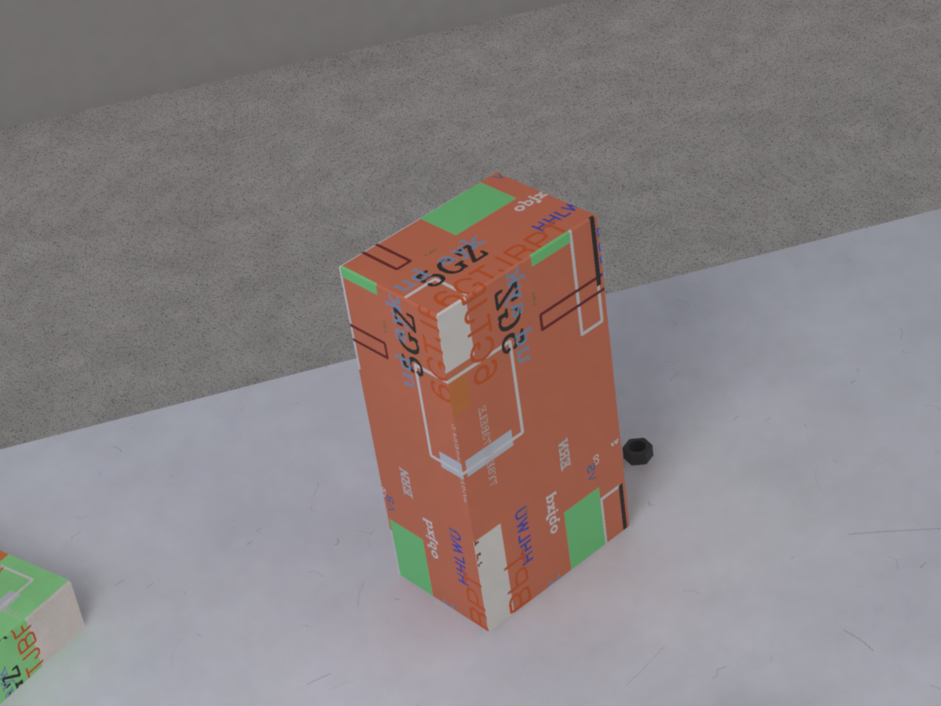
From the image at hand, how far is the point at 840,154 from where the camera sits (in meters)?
2.827

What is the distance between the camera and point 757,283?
42.89 inches

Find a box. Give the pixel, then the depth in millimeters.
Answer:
[490, 394], 834 millimeters

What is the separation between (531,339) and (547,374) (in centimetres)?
2.3

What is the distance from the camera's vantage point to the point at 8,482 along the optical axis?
102.9 centimetres

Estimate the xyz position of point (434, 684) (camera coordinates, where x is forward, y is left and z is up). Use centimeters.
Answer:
(87.2, 1.6, -14.4)

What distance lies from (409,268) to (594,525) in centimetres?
17.0

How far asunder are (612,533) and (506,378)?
0.426ft

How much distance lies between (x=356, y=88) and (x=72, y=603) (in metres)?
2.318

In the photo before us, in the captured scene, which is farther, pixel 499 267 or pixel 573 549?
pixel 573 549

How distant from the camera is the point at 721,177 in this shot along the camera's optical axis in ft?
9.239

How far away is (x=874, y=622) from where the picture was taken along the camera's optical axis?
869mm

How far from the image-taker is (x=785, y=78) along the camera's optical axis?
3024mm

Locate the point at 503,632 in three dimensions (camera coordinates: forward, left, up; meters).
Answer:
(0.893, -0.014, -0.125)

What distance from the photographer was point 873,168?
278.5cm

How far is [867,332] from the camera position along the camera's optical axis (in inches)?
40.95

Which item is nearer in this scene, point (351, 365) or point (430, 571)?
point (430, 571)
